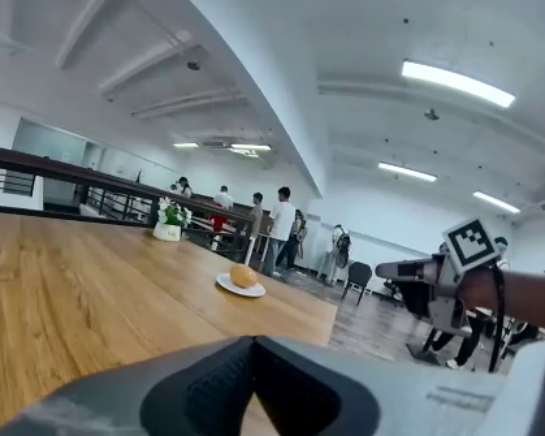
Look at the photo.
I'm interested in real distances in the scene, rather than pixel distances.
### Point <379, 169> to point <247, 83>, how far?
Around 4.44 m

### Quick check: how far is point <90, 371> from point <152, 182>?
Around 6.66 m

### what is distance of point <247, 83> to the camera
Around 1.61 m

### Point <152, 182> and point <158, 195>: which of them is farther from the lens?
Point <152, 182>

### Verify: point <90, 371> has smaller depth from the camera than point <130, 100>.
Yes

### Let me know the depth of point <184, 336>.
Around 0.26 m

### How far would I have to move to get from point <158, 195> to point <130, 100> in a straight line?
Around 6.10 m

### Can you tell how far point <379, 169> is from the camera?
Around 4.90 m

